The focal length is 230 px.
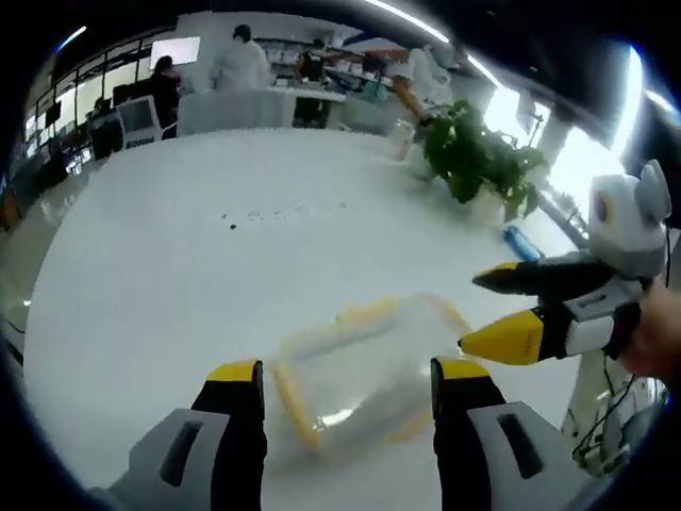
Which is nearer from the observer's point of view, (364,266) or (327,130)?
(364,266)

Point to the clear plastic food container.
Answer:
(367, 374)

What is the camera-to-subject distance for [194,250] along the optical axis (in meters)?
0.269

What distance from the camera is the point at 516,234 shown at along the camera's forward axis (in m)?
0.541

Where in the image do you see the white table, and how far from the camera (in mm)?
(213, 245), 286 mm

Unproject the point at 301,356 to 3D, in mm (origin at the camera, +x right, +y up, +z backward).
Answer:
(-47, -105, -216)

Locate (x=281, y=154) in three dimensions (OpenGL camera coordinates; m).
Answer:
(-0.180, 0.276, -0.560)

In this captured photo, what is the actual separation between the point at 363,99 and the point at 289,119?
85.3cm

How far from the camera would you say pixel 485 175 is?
0.438 m

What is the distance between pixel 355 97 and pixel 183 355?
8.546 ft

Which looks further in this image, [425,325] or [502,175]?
[502,175]

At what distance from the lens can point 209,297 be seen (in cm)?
23.0

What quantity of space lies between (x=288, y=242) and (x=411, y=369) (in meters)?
0.243

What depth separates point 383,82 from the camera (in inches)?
126.68

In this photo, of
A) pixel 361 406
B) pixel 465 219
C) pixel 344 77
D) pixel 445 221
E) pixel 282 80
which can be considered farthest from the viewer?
pixel 344 77

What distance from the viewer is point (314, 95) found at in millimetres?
2286

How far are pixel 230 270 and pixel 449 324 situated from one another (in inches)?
12.21

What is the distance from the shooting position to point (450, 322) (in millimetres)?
294

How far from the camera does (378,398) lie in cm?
19.9

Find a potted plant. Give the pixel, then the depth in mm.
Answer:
[479, 159], 418 mm
